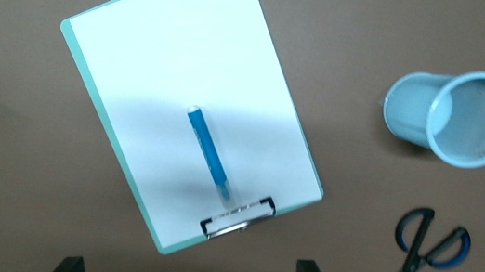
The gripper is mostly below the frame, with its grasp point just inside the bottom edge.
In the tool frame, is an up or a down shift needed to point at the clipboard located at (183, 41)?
up
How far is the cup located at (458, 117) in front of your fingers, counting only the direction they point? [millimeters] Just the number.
246
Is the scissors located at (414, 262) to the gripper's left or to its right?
right
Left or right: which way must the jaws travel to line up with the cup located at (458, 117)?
right
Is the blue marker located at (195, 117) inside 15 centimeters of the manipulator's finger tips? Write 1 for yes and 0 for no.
0
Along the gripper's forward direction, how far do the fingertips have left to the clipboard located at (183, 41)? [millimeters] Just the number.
269
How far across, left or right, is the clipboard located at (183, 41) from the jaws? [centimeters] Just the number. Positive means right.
-2.6
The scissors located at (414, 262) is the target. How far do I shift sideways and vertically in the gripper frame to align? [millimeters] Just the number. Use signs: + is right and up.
[266, -133]
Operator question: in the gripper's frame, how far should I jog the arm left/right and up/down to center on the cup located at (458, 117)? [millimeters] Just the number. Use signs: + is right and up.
[287, 55]
